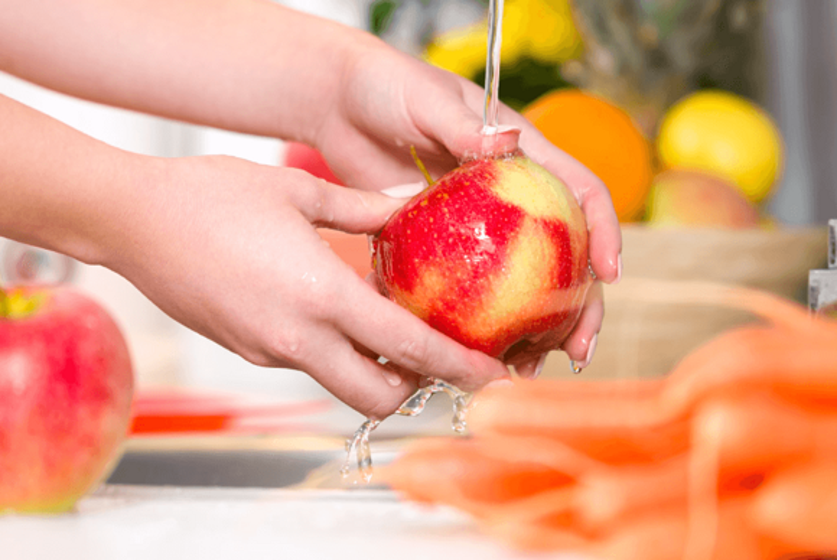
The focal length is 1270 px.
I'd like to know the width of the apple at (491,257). approximately 80 mm
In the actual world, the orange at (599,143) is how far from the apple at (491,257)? approximately 196 mm
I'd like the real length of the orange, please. approximately 73 mm
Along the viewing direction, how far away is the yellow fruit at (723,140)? approximately 685 mm
